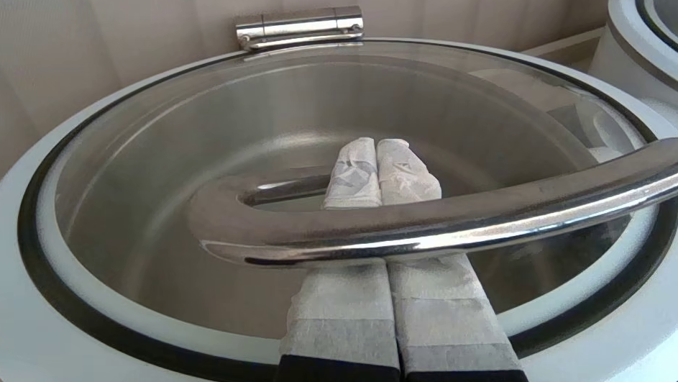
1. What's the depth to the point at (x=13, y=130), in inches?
Approx. 15.6 in
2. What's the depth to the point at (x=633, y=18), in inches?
Approx. 16.0 in
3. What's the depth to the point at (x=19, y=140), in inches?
Approx. 15.9 in
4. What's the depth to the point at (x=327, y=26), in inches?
Approx. 16.5 in
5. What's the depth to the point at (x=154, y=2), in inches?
Approx. 15.2 in
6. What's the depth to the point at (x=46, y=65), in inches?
Approx. 14.9 in
